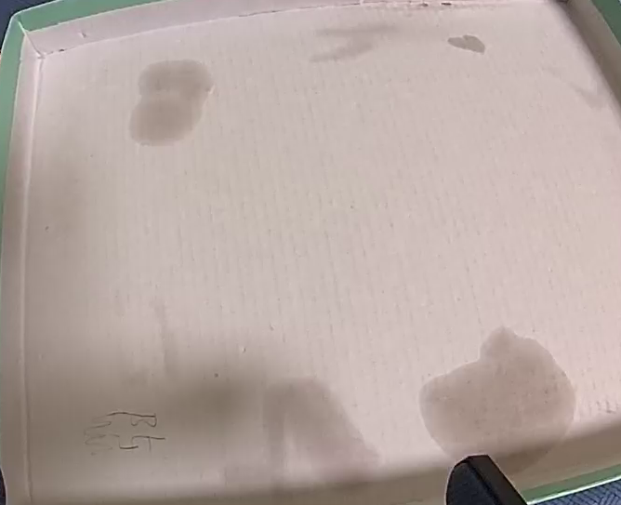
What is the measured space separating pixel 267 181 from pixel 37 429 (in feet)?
0.417

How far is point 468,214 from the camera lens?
21.7 cm

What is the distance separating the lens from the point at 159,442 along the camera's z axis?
7.08 inches

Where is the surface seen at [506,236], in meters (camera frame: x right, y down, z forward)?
(0.076, -0.007, 0.213)

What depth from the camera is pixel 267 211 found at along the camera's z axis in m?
0.215

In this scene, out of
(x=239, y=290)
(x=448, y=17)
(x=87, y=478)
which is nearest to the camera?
(x=87, y=478)

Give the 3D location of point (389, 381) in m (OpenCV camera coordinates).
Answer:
(0.028, 0.043, 0.190)

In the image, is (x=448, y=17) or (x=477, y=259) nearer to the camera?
(x=477, y=259)

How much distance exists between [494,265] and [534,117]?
78 millimetres

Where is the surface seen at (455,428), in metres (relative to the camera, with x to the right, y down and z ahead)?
(0.051, 0.058, 0.184)

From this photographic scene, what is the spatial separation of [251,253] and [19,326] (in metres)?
0.092

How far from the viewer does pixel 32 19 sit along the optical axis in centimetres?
22.8

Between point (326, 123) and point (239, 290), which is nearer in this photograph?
point (239, 290)

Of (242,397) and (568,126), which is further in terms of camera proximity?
(568,126)

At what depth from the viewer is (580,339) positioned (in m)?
0.197

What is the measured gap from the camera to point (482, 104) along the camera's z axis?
0.239 meters

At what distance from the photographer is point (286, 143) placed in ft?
0.746

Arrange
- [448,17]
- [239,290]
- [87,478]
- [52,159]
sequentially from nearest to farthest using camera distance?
[87,478] < [239,290] < [52,159] < [448,17]

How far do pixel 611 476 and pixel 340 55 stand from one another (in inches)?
7.87

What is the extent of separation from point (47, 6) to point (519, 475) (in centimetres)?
27.4

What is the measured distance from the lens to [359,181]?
0.725 ft

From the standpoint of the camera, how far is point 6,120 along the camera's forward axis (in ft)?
0.695

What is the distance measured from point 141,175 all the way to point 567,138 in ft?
0.604
